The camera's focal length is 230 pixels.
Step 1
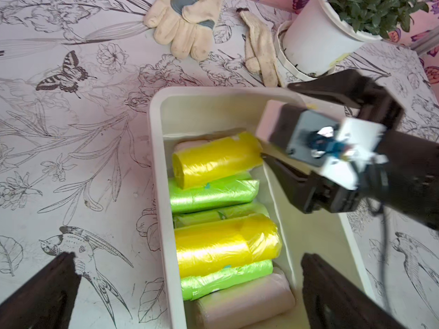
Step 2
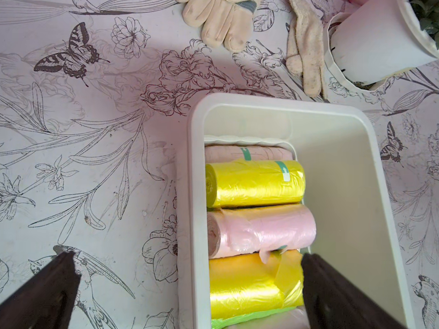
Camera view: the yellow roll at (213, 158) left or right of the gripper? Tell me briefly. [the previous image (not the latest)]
The yellow roll at (213, 158)? right.

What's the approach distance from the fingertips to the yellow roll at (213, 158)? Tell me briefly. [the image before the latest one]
18.6 cm forward.

